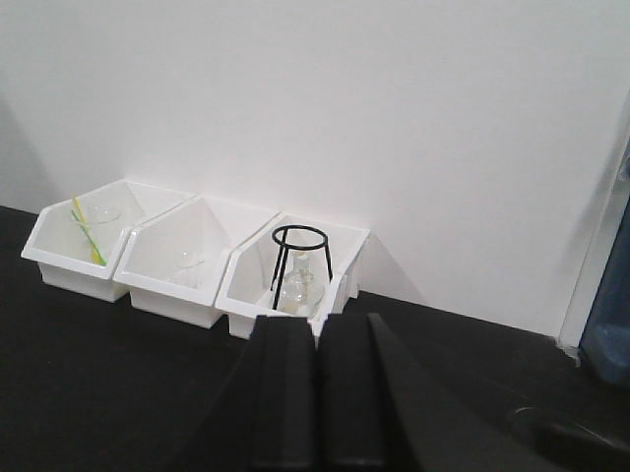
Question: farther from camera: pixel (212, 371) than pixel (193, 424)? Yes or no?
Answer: yes

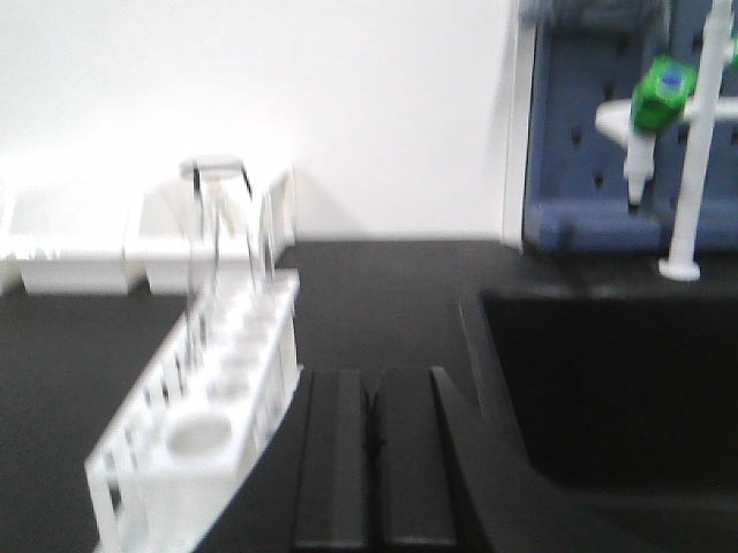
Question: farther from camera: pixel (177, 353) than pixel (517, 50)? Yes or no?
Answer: no

